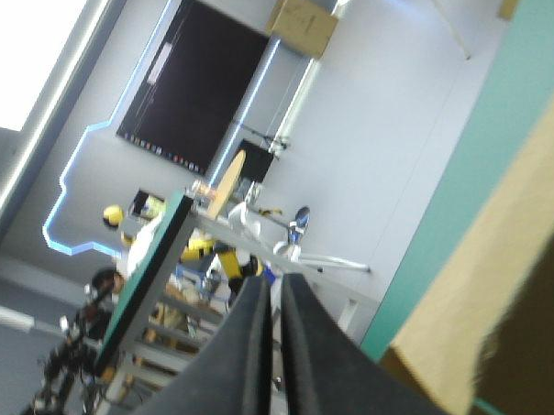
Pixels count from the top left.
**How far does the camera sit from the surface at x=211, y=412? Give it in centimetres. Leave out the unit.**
6.3

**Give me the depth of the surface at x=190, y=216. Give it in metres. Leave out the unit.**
1.734

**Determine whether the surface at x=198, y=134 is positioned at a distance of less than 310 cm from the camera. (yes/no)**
No.

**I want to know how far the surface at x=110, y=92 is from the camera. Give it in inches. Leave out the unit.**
186.0

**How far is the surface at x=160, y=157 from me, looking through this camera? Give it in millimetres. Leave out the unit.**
4946

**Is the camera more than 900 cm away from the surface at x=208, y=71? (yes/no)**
No.

